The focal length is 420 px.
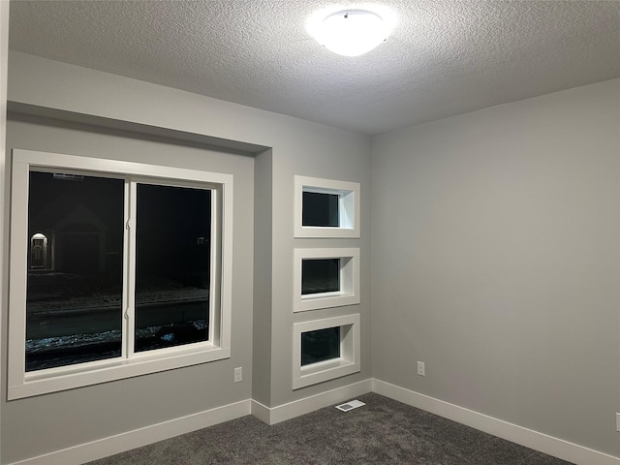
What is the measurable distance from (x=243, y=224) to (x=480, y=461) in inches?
98.2

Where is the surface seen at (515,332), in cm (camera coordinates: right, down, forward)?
(154, 75, 316)

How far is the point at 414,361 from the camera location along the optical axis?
3826 millimetres

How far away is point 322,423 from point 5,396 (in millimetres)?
2192

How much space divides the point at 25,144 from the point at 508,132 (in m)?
3.34

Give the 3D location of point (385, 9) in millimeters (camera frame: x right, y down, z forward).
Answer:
(345, -1027, 1945)

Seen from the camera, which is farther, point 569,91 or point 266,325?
point 266,325

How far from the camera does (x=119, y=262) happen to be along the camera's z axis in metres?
3.14

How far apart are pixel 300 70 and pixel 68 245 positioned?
1.99m

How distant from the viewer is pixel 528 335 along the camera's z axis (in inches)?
121

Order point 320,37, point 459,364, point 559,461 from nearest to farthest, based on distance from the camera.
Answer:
point 320,37, point 559,461, point 459,364

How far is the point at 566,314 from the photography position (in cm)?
290

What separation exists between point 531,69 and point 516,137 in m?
0.69

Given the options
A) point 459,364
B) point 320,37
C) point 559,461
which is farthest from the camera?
point 459,364

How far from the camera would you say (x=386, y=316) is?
4.09 meters

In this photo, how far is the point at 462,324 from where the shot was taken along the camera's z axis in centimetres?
348

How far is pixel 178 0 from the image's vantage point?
1880mm

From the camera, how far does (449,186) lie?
361 cm

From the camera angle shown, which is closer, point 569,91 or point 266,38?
point 266,38

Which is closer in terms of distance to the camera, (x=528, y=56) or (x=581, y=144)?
(x=528, y=56)

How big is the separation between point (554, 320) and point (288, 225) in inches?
82.9

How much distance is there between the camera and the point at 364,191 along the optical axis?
4.21 m

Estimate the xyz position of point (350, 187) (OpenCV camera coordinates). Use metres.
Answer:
(0.39, -0.43, 4.06)
